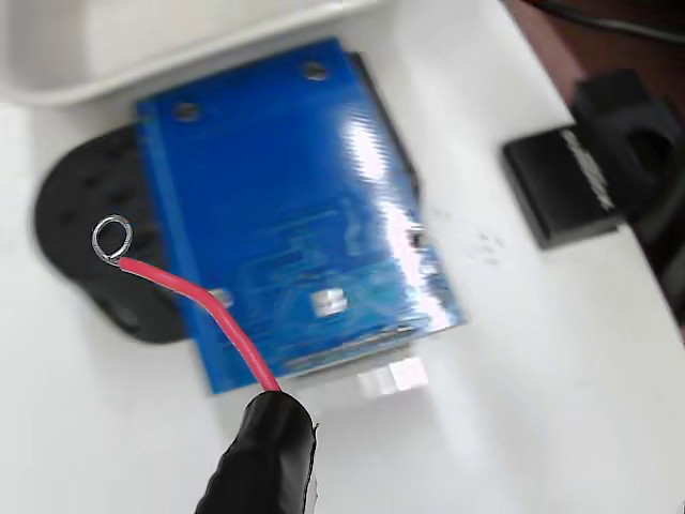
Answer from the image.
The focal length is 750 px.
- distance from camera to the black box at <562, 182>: 30.3 cm
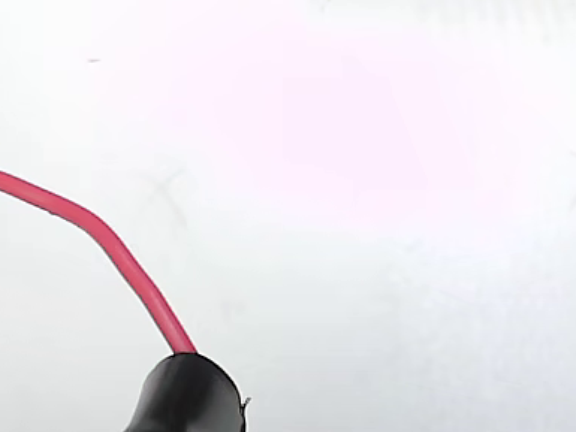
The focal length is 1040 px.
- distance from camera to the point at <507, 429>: 24.0 cm
